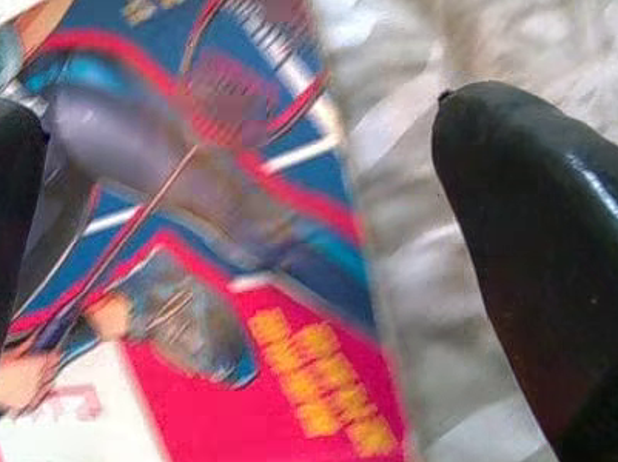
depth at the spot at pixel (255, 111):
15.8 cm
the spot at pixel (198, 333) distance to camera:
14.5 cm
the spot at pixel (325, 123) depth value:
15.3 cm
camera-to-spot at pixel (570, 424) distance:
7.2 cm
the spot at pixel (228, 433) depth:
13.8 cm
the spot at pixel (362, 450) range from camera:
12.8 cm
